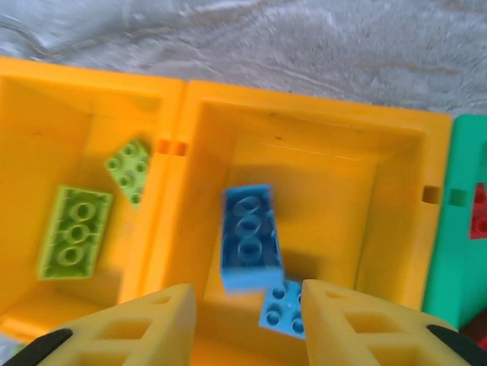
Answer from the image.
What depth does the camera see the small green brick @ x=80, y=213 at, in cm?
21.1 cm.

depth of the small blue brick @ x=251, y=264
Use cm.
15.2 cm.

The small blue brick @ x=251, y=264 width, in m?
0.030 m.

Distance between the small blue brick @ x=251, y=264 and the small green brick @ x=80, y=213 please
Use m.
0.136 m.

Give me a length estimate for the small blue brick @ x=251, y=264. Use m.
0.057 m.

